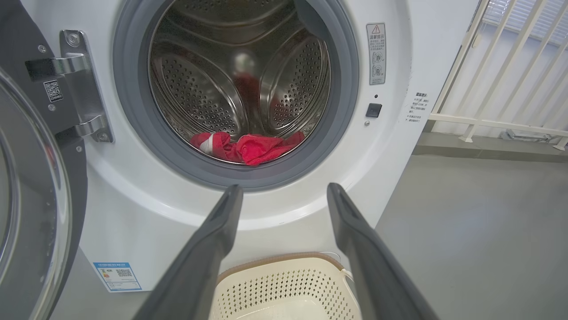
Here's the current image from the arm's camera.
the camera and the metal hinge at x=81, y=85 less than 10 cm apart?
no
the camera and pixel x=449, y=102 less than 200 cm apart?
yes
the camera and pixel x=355, y=63 less than 70 cm apart?
yes
